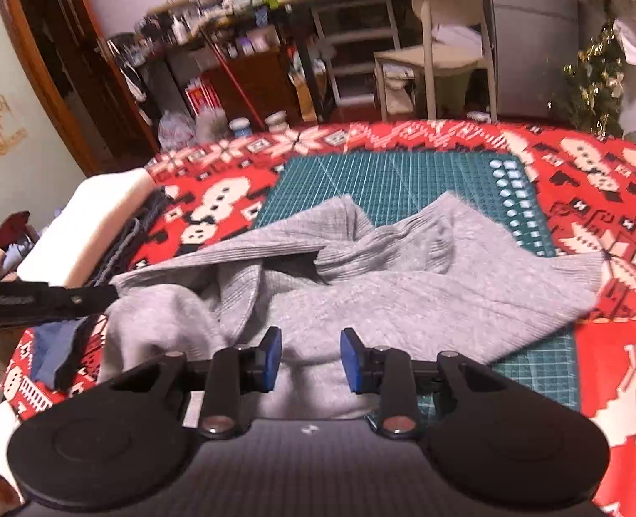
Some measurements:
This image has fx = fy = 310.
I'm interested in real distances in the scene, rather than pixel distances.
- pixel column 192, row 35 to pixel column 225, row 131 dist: 0.67 meters
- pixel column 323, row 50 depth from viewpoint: 1.45 meters
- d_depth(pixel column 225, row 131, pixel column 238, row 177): 1.36 meters
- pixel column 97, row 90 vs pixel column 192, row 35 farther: Pixel column 97, row 90
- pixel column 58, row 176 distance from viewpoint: 1.20 meters
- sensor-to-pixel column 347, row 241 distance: 0.23 meters
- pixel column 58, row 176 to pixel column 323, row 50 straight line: 1.63 meters
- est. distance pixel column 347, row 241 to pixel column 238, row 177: 0.24 meters
